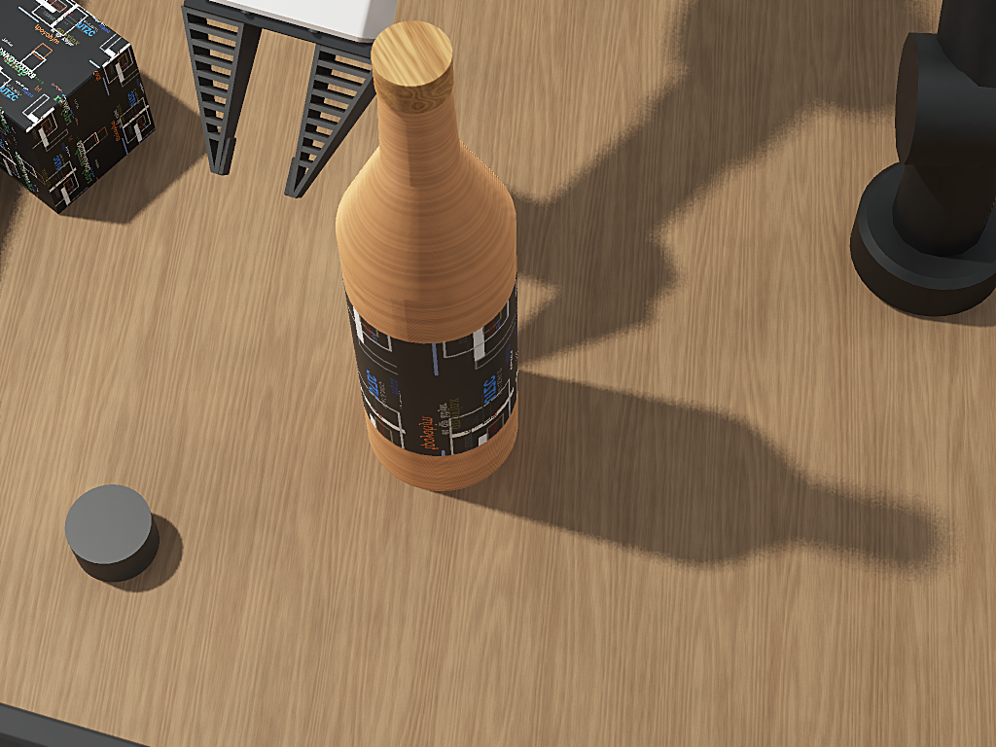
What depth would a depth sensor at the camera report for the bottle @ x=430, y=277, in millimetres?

788 millimetres

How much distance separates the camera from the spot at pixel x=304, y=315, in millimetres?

1007 millimetres

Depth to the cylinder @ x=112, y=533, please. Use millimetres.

925 millimetres

